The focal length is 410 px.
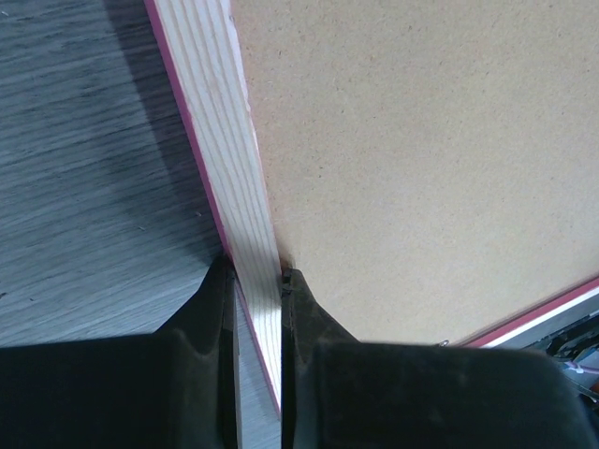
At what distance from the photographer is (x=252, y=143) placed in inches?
4.41

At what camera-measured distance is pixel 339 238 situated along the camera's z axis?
0.16 m

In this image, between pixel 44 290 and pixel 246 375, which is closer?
pixel 44 290

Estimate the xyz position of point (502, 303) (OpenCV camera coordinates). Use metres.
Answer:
(0.131, 0.051, 0.269)

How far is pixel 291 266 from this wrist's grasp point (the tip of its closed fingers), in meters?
0.01

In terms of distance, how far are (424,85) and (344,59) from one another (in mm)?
32

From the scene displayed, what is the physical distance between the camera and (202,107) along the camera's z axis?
0.327 feet

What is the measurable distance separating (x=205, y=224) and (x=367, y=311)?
10.4 centimetres

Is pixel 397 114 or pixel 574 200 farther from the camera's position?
pixel 574 200

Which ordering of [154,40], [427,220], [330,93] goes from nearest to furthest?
[154,40], [330,93], [427,220]

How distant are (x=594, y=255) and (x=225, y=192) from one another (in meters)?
0.28

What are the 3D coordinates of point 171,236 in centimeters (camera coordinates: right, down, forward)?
(-4.2, 0.4, 13.0)

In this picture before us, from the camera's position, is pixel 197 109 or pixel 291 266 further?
pixel 291 266

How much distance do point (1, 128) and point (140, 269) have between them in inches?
2.39

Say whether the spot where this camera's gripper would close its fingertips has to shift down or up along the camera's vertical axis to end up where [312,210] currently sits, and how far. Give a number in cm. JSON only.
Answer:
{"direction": "up", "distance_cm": 2.3}

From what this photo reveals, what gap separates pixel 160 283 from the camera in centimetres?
14.2

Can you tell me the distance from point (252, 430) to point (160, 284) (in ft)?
0.54

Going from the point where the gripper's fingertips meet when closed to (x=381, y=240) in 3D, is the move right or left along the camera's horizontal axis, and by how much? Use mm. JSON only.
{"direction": "right", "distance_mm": 47}

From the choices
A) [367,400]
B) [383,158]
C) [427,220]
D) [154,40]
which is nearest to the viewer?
[367,400]

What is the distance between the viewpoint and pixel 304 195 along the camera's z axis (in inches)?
5.41

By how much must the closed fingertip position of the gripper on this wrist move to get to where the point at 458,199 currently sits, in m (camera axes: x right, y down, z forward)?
(0.080, -0.029, 0.026)

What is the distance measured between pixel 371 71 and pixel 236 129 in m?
0.04

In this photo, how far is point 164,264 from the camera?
0.14 m

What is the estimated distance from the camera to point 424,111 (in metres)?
0.14

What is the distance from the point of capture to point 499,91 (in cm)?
14.5

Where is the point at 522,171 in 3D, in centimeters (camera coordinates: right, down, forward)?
(9.7, -2.3, 18.2)

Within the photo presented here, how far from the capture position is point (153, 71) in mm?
96
